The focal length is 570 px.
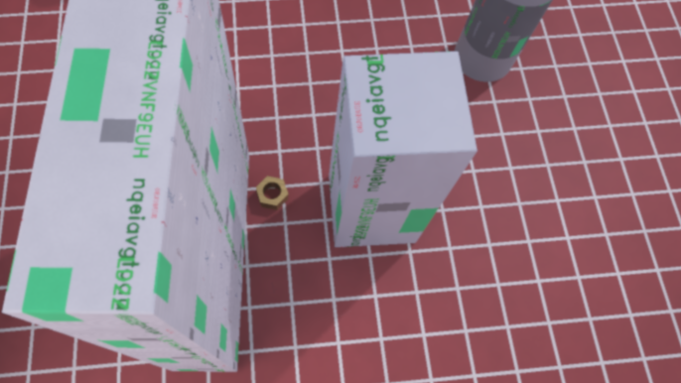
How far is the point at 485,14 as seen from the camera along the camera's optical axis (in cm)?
50.4

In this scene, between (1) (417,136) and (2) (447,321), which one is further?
(2) (447,321)

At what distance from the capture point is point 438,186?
38.5cm

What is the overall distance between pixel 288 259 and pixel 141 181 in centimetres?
29.6

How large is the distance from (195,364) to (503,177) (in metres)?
0.32

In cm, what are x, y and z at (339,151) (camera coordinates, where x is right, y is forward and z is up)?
(-0.1, 41.8, 2.9)

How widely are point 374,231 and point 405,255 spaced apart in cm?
5.3

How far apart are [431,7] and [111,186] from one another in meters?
0.48

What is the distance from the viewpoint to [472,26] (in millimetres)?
532

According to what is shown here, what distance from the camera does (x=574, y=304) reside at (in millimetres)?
505

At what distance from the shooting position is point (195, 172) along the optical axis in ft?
0.88

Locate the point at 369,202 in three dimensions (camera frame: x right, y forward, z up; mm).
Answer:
(20, 405, -8)

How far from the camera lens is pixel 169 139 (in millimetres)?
221

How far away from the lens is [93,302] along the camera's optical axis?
19.7 centimetres

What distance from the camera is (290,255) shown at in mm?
503
